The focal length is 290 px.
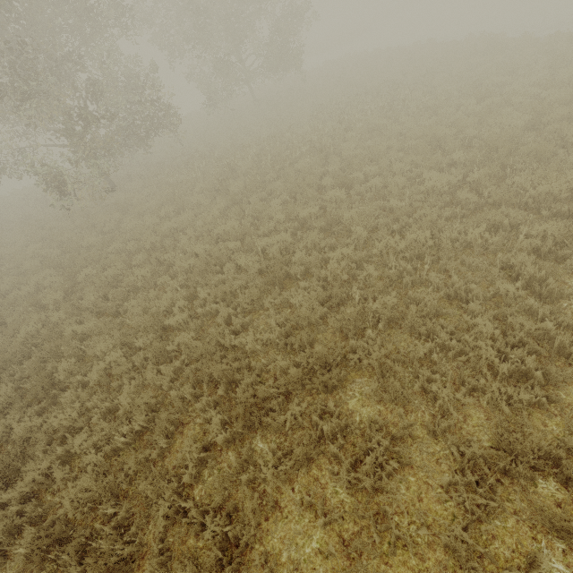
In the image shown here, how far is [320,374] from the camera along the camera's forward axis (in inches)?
179

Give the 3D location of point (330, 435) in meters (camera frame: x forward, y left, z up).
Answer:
(4.04, -0.62, -2.10)

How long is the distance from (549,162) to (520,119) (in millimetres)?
2657

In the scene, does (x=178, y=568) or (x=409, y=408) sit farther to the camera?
(x=409, y=408)

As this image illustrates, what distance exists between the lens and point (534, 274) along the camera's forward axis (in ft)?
16.2

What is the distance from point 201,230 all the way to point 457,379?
870cm

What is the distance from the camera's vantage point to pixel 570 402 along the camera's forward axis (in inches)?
148

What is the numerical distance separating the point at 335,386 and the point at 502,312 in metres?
3.00

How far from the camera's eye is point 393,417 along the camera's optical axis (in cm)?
424

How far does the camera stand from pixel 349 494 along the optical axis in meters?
3.73

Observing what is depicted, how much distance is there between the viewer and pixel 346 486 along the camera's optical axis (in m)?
3.80

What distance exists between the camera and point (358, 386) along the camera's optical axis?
4.73m

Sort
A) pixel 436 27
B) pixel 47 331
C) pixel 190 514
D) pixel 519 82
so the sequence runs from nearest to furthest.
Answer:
pixel 190 514
pixel 47 331
pixel 519 82
pixel 436 27

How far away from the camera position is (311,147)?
12.7 m

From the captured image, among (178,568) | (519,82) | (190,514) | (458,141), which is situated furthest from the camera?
(519,82)

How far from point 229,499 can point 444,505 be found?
9.19 feet

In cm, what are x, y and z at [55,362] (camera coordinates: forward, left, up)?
(702, 567, -185)

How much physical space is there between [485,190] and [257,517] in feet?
27.0

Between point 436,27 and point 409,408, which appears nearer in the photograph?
point 409,408

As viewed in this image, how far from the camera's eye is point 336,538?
3.46m

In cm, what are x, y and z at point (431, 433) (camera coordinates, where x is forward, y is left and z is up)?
(385, -194, -198)

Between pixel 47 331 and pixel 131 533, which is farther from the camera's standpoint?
pixel 47 331

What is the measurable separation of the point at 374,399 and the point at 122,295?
7.31 meters
